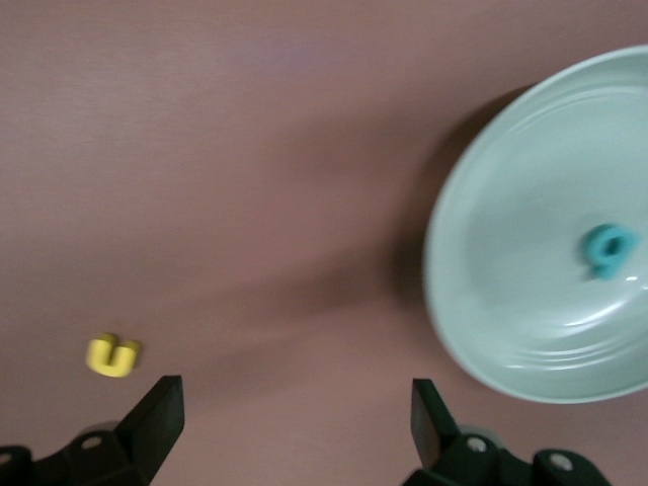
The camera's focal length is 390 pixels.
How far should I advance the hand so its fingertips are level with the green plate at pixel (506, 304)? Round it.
approx. 8 centimetres

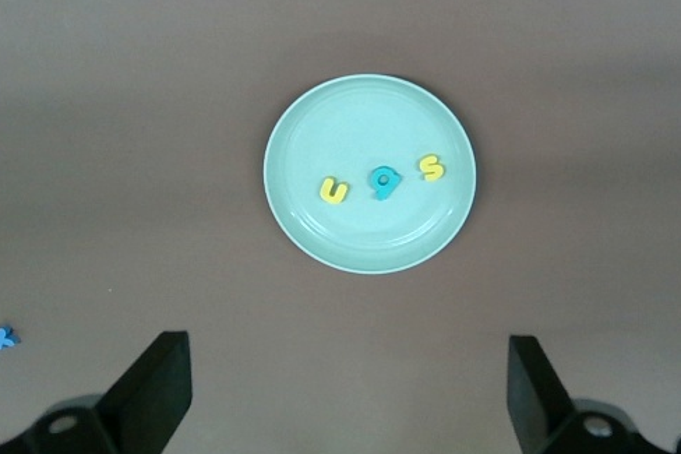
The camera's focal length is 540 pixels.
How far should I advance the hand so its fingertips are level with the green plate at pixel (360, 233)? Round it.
approx. 38 centimetres

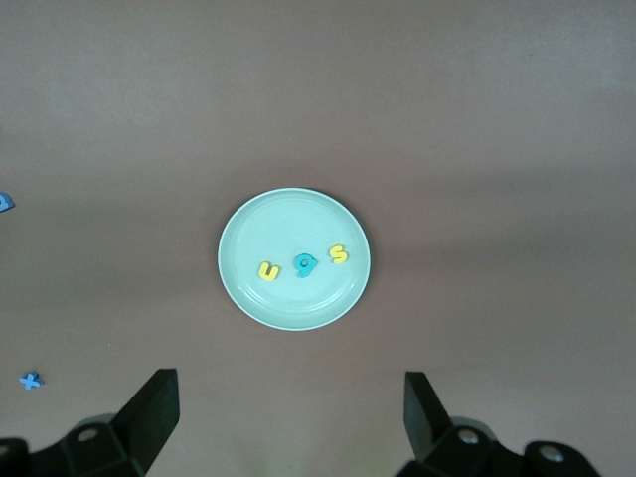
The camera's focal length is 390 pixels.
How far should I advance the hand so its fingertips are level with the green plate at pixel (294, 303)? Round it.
approx. 37 centimetres

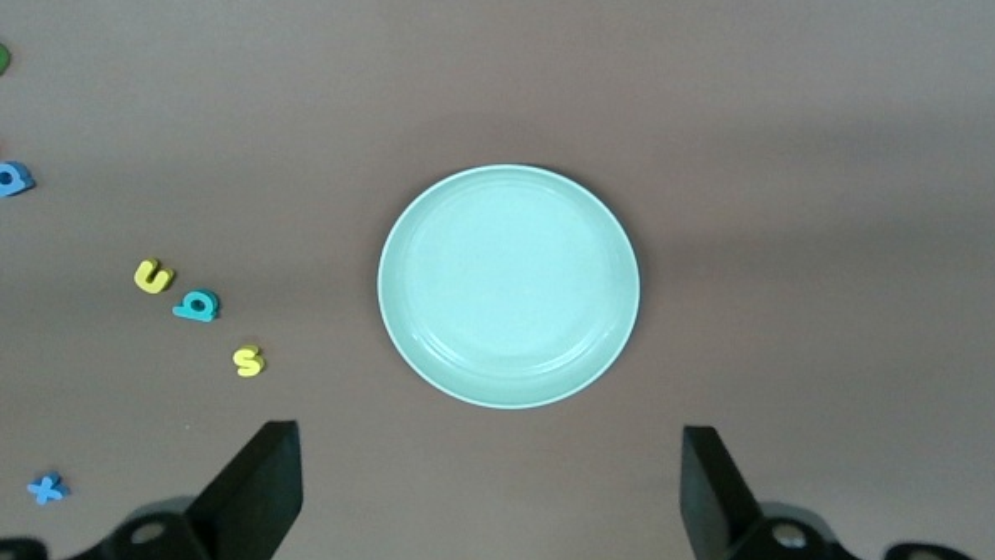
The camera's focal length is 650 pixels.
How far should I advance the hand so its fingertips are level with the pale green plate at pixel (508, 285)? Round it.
approx. 35 centimetres

